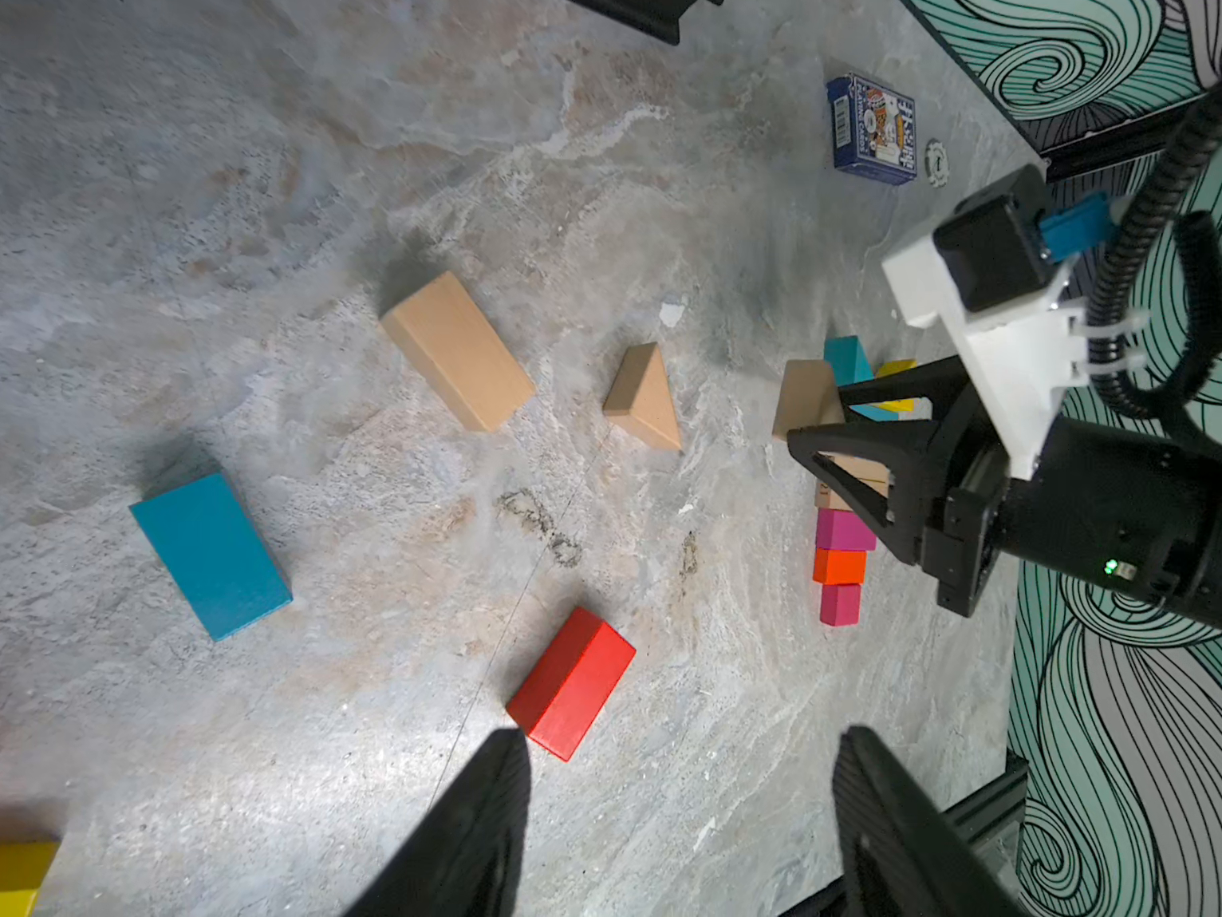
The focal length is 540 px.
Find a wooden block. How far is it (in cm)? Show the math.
Location: (440, 330)
Opposite edges: (428, 380), (495, 332)
Size in the image = sqrt((495 - 428)^2 + (380 - 332)^2) = 82 px
Physical size ≈ 3.4 cm
Depth = focal length * physical size / size in the image = 540 * 3.4 / 82 = 22.4 cm
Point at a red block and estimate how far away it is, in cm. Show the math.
Location: (573, 679)
Opposite edges: (538, 661), (603, 704)
Size in the image = sqrt((603 - 538)^2 + (704 - 661)^2) = 78 px
Physical size ≈ 3.9 cm
Depth = focal length * physical size / size in the image = 540 * 3.9 / 78 = 27.0 cm
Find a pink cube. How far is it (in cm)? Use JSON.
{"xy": [839, 595], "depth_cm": 40.9}
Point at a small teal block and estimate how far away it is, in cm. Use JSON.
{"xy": [195, 523], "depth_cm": 17.8}
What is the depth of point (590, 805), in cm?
30.0
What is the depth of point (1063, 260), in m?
0.176
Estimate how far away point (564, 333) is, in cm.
28.3
